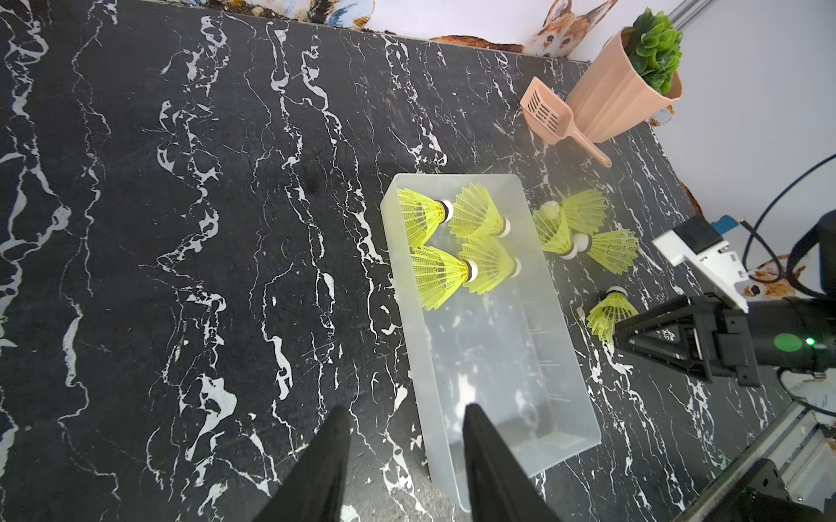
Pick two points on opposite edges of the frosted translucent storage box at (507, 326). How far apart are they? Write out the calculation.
True size ≈ 18.0 cm
Endpoints: (407, 347), (563, 316)
Apparent size = √((563 - 407)² + (347 - 316)²) = 159 px
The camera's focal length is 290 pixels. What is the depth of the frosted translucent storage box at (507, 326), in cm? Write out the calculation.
Depth = focal length · true size / apparent size = 290 · 18.0 / 159 = 32.8 cm
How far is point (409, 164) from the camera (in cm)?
38.4
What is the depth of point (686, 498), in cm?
38.0
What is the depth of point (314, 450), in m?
0.073
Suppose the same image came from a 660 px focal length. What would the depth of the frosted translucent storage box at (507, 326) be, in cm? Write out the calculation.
Depth = focal length · true size / apparent size = 660 · 18.0 / 159 = 74.7 cm
